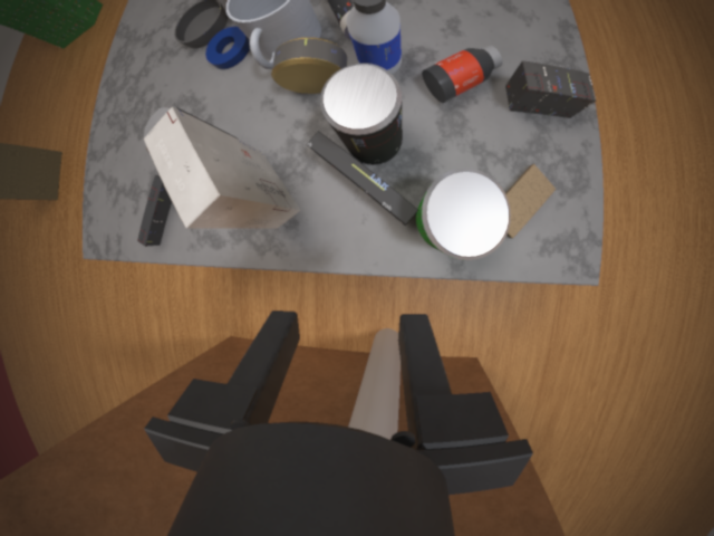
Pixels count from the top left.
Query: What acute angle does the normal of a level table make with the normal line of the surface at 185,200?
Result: 0 deg
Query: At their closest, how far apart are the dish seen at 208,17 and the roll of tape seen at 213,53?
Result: 12mm
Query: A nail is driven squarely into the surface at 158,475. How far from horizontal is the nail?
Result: 0 deg
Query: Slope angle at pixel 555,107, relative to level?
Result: 90 deg
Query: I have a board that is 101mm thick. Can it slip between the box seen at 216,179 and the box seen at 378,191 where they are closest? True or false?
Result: false
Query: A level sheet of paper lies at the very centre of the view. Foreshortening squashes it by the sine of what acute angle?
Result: 79 deg
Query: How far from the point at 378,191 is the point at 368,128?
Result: 77mm
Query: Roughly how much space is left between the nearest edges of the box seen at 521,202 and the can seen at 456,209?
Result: 9mm
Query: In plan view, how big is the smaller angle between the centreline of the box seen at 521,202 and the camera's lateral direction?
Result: 46 deg
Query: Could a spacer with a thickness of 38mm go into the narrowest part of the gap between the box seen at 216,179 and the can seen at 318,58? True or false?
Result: true
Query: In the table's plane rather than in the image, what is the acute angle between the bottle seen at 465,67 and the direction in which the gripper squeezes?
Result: 33 deg
